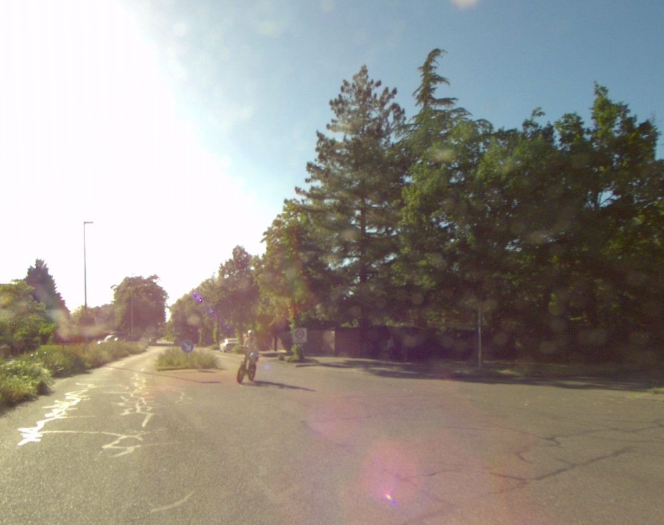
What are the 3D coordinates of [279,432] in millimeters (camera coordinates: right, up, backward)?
(-905, -2849, -8000)

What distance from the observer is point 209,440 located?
23.7 feet

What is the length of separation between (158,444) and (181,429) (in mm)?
1215

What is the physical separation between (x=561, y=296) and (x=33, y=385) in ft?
86.2

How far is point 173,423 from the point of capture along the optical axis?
28.3ft

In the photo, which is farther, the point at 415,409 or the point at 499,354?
the point at 499,354

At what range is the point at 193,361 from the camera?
21.8 meters

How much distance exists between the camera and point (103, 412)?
382 inches

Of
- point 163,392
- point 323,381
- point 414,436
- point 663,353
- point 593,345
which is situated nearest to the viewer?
point 414,436

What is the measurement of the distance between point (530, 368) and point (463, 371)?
16.5 ft

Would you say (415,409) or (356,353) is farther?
(356,353)

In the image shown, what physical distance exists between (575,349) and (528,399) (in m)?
16.4

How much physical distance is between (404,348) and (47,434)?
991 inches

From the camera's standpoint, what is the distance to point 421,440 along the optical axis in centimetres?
785

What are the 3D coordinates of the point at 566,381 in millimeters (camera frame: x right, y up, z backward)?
(8789, -4700, -20550)

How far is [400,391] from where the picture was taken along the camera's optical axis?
14.9 metres

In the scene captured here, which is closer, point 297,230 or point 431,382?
point 431,382

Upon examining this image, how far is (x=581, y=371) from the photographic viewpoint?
81.6 ft

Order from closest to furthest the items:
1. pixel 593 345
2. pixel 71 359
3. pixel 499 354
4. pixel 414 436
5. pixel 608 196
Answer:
pixel 414 436 → pixel 71 359 → pixel 593 345 → pixel 608 196 → pixel 499 354

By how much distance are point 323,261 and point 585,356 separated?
47.3 ft

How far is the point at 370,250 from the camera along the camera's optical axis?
29895 millimetres

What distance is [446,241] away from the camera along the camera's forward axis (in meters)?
23.5

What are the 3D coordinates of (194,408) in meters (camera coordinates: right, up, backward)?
(-3.09, -3.23, -10.35)
